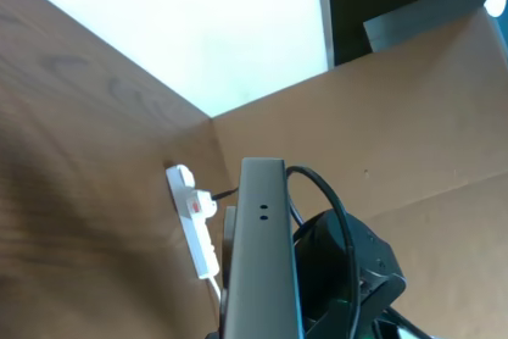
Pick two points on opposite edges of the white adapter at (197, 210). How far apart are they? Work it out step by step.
True size ~ 20.7 cm
Endpoints: (183, 165), (217, 273)
Size in pixels = sqrt((217 - 183)**2 + (273 - 165)**2) = 113 px
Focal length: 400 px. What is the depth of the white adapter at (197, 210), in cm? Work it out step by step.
Depth = focal length * true size / size in pixels = 400 * 20.7 / 113 = 73.3 cm
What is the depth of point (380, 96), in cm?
100.3
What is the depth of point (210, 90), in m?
0.955
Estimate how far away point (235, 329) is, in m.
0.077
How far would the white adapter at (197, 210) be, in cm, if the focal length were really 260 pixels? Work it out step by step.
Depth = focal length * true size / size in pixels = 260 * 20.7 / 113 = 47.6 cm
